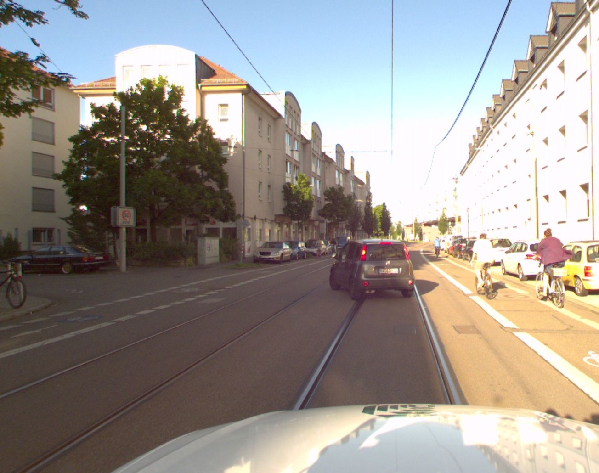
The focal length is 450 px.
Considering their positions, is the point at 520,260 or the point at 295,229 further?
the point at 295,229

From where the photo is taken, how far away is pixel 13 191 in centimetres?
3820

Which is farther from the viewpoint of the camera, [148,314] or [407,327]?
[148,314]

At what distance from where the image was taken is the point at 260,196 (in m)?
39.5

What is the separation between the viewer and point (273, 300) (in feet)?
38.0

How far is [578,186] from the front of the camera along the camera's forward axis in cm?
1755

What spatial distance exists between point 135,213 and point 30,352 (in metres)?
19.5

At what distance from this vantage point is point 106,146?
2802 cm

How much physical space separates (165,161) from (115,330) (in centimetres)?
2719

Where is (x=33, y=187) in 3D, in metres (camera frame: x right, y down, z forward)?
(-19.85, -3.77, 39.70)

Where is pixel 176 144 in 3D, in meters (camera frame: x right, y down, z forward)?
(-7.09, -5.52, 29.36)

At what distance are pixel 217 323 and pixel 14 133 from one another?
120ft

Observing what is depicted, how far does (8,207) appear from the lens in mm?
37892

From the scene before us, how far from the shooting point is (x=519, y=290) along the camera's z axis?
11920 millimetres

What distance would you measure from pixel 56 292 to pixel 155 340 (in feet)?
31.1

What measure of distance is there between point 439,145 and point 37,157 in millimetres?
33438

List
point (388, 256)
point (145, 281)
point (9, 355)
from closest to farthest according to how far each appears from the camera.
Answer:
point (9, 355) → point (388, 256) → point (145, 281)

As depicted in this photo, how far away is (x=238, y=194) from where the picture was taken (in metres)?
35.2

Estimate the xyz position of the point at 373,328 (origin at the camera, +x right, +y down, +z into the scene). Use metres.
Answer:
(1.29, 1.54, 7.44)

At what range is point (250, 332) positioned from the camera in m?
7.68

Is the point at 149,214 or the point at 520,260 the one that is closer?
the point at 520,260

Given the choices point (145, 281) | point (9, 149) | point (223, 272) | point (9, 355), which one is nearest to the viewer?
point (9, 355)

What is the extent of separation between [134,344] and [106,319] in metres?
2.77
